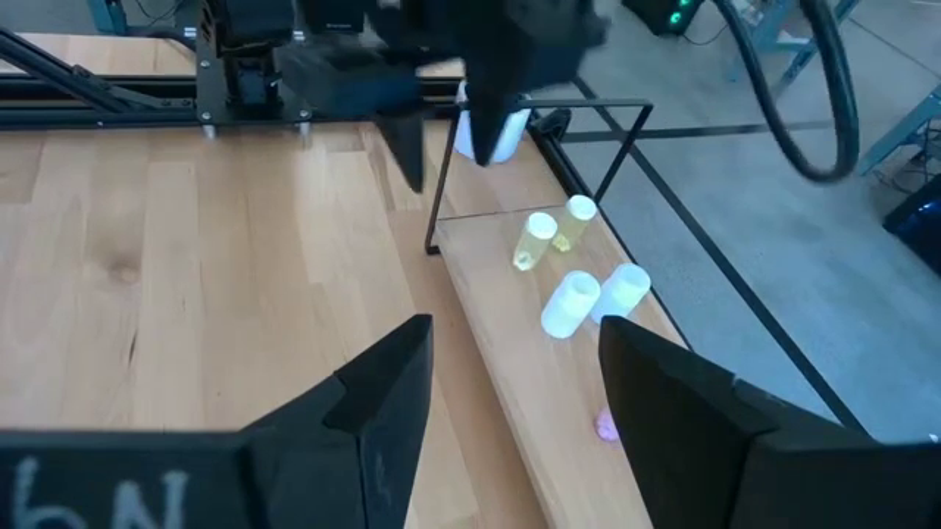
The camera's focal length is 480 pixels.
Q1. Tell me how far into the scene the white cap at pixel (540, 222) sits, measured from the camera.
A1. 42.9 cm.

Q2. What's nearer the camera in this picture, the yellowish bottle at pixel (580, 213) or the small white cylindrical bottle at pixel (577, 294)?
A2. The small white cylindrical bottle, by the look of it.

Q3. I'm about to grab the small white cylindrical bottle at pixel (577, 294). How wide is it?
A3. 3.4 cm wide.

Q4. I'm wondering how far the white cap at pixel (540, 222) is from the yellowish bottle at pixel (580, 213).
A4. They're about 5.0 cm apart.

